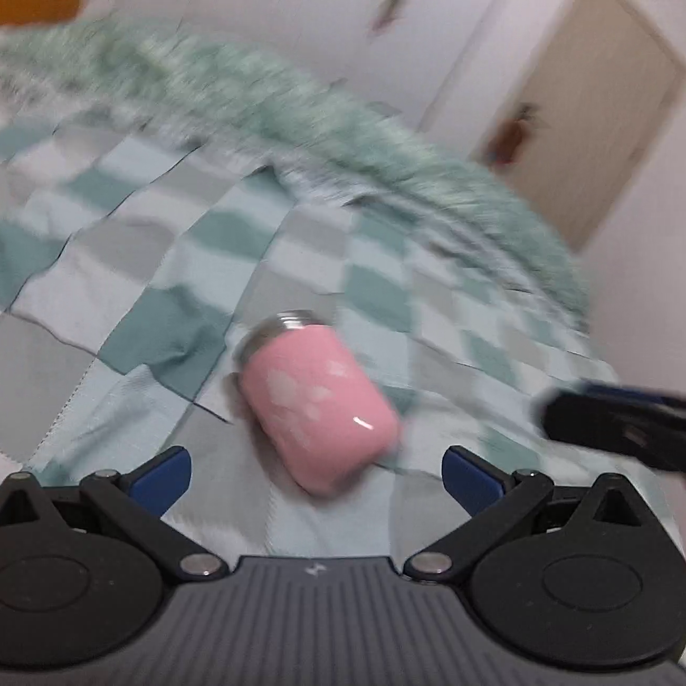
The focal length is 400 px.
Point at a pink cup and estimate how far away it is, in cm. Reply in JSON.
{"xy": [317, 405], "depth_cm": 24.3}
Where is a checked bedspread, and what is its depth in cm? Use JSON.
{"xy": [55, 315], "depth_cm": 25.9}
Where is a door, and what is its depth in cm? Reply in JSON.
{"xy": [598, 121], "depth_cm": 140.2}
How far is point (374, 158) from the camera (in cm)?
71.1
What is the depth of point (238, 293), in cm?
37.2
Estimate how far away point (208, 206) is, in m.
0.476
